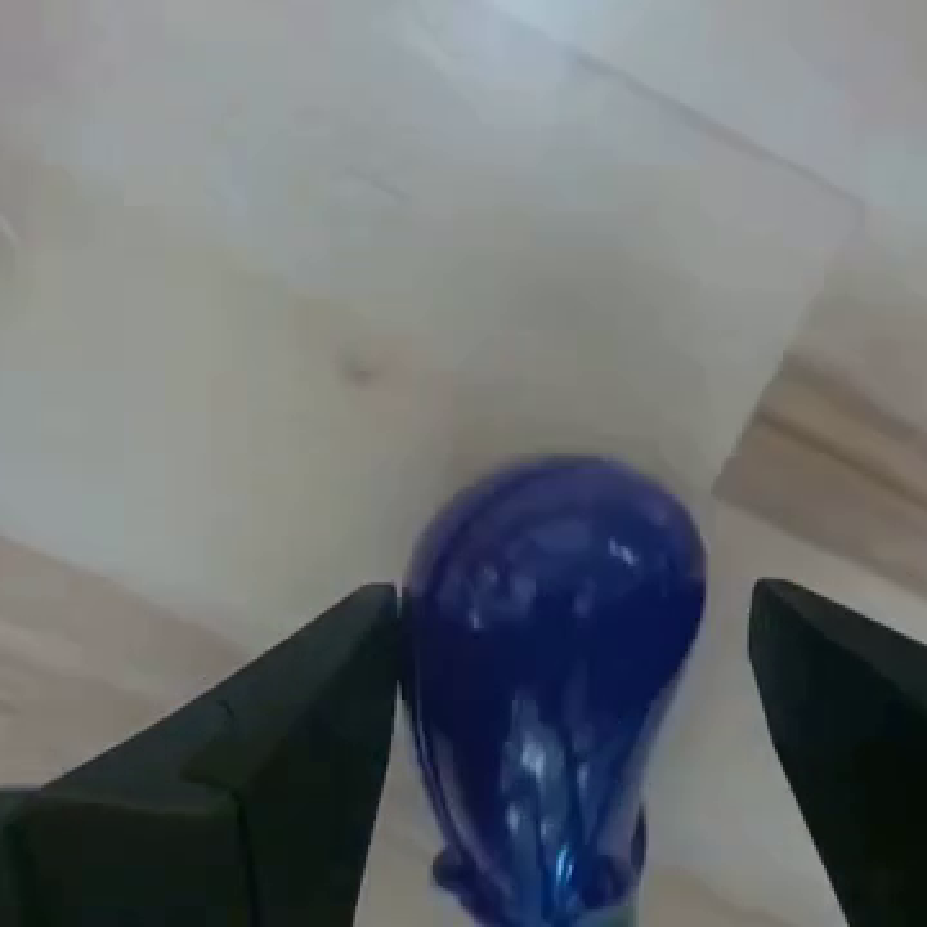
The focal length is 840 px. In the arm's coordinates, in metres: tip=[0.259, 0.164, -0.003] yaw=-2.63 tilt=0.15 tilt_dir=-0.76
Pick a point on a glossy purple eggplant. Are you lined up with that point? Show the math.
Glossy purple eggplant: pixel (554, 590)
Where the gripper would land: (579, 610)
Offset right in the picture ≈ -0.004 m
Offset up in the picture ≈ 0.006 m
Picture right, in the arm's axes = (cos(yaw), sin(yaw)) = (cos(-2.63), sin(-2.63)) = (-0.872, -0.490)
Picture up, in the arm's axes = (-sin(yaw), cos(yaw)) = (0.490, -0.872)
Move = offset right · picture right + offset up · picture up = -0.004 · (-0.872, -0.490) + 0.006 · (0.490, -0.872) = (0.006, -0.003) m
New position = tip + move = (0.259, 0.164) + (0.006, -0.003) = (0.265, 0.161) m
Distance to move = √(0.006² + (-0.003)²) = 0.007 m
Lined up (within 0.02 m)? 0.007 < 0.02, so yes
